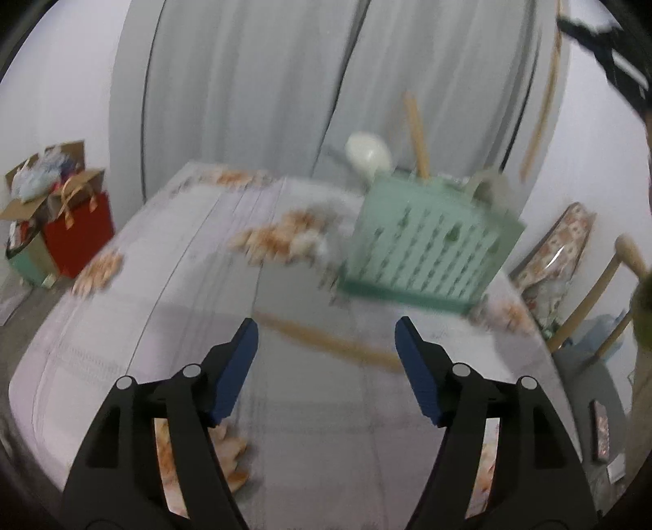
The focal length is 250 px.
Which is nearer to us in this shot, the pale spoon bowl located at (369, 156) or the table located at (319, 401)? Format: JSON
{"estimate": "table"}
What's the range from the camera to the green utensil basket located at (428, 248) (mm)? Format: JSON
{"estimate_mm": 239}
Which is nearest the camera out of the spot at pixel (212, 102) and the floral tablecloth located at (194, 260)? Format: JSON
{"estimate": "floral tablecloth located at (194, 260)"}
What's the distance to the spot at pixel (347, 283) from the camera position (mm)? Format: JSON
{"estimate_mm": 272}
The spot at pixel (157, 347) or the spot at pixel (444, 292): which one is nearer the camera? Format: JSON
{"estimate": "spot at pixel (157, 347)"}
Estimate how far from the lens the spot at pixel (231, 137) is. Report lengths in mm. Format: JSON
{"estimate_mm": 1060}
800 mm — is the spot at pixel (223, 182) closer than that to the camera? Format: JSON
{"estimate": true}
Give the depth of the spot at pixel (375, 177) relative to the camera. Report lengths in mm. Format: JSON
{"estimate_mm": 210}
